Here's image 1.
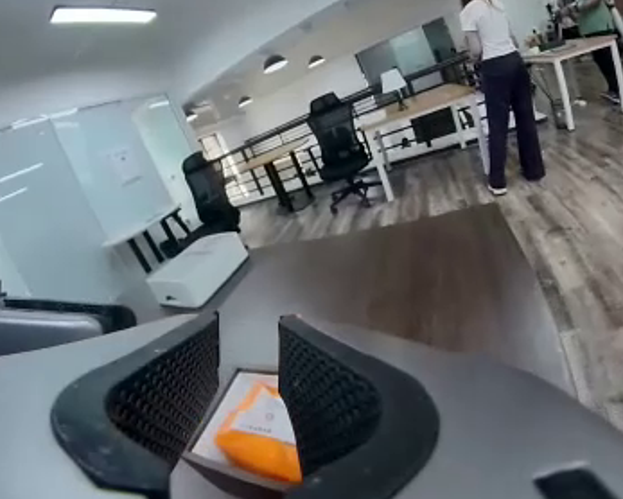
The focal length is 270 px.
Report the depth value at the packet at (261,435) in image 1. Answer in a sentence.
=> The range from the camera to the packet at (261,435) in image 1 is 24cm.
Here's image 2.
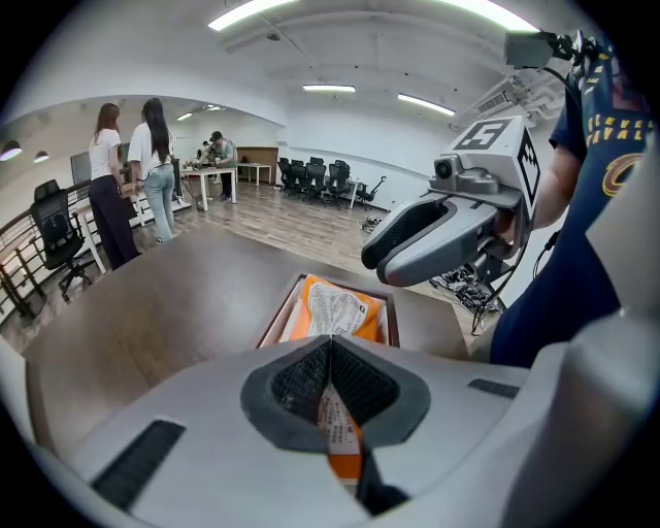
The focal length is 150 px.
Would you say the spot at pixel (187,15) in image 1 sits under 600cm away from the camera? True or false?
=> true
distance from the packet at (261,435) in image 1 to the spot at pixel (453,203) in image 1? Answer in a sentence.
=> From the packet at (261,435) in image 1 to the spot at pixel (453,203) in image 1 it is 224cm.
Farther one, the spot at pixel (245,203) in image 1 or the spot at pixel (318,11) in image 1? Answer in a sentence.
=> Between the spot at pixel (245,203) in image 1 and the spot at pixel (318,11) in image 1, the one lying at greater depth is the spot at pixel (245,203) in image 1.
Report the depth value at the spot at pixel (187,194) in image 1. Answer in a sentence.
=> The range from the camera to the spot at pixel (187,194) in image 1 is 378cm.
